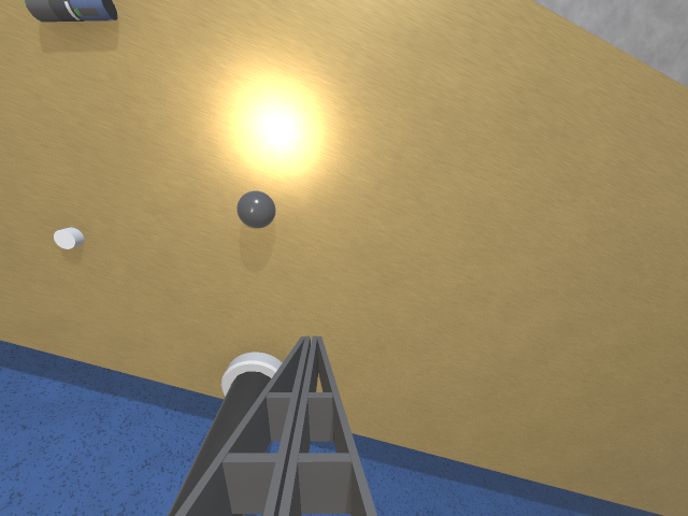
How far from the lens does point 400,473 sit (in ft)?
1.684

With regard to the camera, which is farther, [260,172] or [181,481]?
[181,481]

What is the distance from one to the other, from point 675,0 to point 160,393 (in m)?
2.028

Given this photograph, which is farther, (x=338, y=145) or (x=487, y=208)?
(x=487, y=208)

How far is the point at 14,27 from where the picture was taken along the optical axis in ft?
0.823

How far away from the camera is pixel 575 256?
339 millimetres

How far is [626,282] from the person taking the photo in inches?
13.90

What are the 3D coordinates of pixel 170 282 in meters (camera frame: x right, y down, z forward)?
(-0.215, 0.030, 0.337)

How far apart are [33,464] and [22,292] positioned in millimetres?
217

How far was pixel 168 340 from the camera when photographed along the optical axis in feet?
1.194

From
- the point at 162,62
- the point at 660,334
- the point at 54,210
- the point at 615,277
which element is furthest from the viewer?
the point at 660,334

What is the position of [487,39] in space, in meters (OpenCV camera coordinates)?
(0.139, -0.212, 0.263)

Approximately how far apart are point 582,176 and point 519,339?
0.715ft

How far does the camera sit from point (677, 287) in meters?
0.358

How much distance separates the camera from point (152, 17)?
251 mm

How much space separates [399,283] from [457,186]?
0.133 meters

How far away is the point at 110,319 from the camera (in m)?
0.352
